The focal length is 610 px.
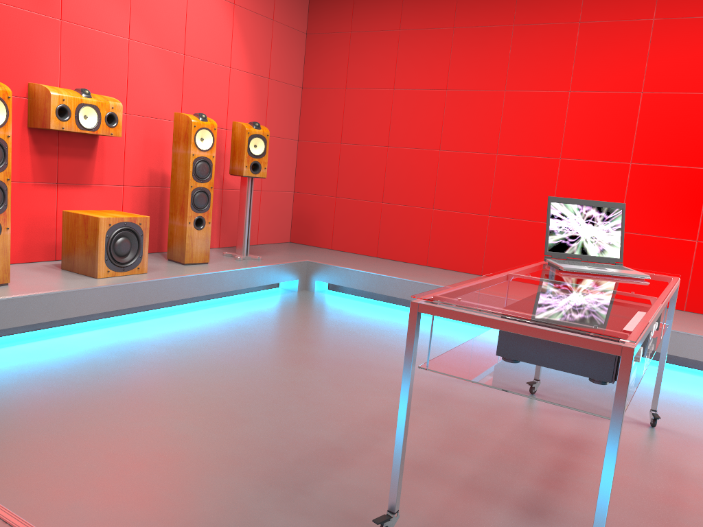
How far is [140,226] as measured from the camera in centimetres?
373

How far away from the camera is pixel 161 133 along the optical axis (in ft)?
14.8

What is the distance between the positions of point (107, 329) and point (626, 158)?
369 cm

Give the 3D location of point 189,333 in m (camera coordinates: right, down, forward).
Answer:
(-0.93, 0.40, 3.50)

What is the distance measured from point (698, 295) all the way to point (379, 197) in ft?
8.65

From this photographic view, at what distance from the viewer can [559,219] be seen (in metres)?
2.65

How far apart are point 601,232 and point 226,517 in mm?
1907

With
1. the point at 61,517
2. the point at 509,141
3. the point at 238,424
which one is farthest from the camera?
the point at 509,141

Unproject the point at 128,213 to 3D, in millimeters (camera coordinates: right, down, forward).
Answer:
(-1400, -312, 3813)

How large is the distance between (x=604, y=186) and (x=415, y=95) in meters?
1.75

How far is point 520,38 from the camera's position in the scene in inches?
187

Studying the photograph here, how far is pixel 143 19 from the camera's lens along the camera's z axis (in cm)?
423

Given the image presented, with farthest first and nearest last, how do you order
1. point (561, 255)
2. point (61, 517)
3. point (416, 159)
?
point (416, 159), point (561, 255), point (61, 517)

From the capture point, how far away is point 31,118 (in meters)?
3.63

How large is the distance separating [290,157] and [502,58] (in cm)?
215

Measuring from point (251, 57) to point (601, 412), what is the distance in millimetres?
4524

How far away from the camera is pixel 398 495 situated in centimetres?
169

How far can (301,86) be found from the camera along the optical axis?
5.84 metres

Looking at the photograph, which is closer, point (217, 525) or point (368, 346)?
point (217, 525)

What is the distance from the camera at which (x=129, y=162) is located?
4.31m

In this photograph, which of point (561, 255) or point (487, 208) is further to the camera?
point (487, 208)

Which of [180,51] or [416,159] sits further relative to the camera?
[416,159]

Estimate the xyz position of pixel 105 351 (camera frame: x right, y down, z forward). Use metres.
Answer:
(-1.23, 0.44, 3.04)
